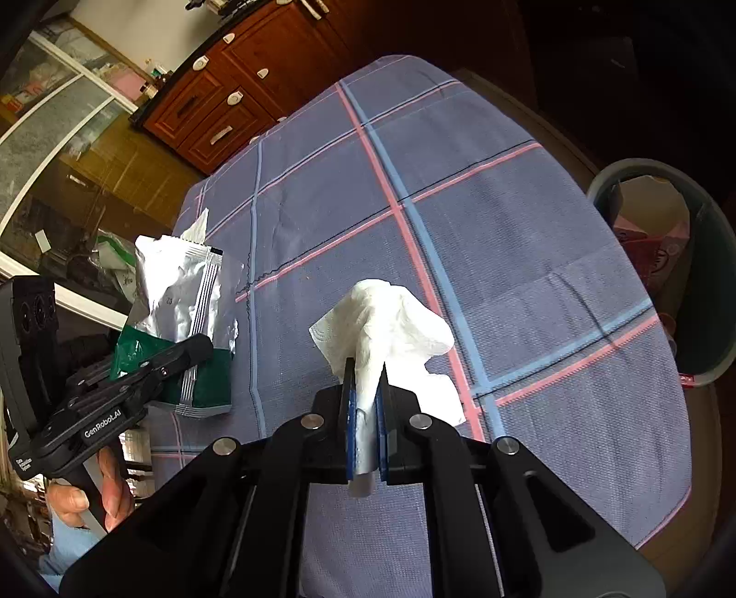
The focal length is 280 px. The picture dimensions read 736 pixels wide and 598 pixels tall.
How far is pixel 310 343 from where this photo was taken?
0.21 m

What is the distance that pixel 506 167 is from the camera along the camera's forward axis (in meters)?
0.18

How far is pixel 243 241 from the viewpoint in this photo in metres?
0.31

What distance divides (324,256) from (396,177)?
0.306ft

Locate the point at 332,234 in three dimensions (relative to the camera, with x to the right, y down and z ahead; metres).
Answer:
(-0.027, -0.055, 0.242)

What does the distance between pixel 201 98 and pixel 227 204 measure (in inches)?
32.85

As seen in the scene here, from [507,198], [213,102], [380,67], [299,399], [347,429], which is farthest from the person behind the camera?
[213,102]

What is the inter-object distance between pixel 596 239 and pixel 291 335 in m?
0.23

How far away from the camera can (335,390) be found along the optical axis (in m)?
0.10

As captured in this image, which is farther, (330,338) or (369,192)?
(369,192)

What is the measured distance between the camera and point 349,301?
115 millimetres

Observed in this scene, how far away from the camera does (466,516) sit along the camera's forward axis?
0.141ft

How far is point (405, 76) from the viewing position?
0.30 meters

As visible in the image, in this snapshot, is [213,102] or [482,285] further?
[213,102]

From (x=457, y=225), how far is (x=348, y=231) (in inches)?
3.63

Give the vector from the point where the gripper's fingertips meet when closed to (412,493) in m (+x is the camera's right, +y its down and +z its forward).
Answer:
(0.028, 0.078, 0.007)

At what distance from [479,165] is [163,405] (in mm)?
294

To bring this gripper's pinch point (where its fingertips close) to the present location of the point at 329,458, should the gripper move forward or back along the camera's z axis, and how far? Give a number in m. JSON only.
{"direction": "back", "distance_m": 0.062}

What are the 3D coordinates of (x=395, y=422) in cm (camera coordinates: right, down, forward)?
(1.0, 3.7, 8.0)

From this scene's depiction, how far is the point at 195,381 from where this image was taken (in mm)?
173

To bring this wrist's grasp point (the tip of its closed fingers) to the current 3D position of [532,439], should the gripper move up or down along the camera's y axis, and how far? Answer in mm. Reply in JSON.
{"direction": "down", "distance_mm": 39}

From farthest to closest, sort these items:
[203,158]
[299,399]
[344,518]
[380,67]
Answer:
[203,158] → [380,67] → [299,399] → [344,518]

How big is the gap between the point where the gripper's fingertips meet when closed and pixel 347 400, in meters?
0.04

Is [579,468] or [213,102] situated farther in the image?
[213,102]

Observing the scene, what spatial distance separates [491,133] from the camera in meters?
0.20

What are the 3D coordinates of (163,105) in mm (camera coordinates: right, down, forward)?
(-785, -759, 709)

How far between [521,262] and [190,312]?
21.8 centimetres
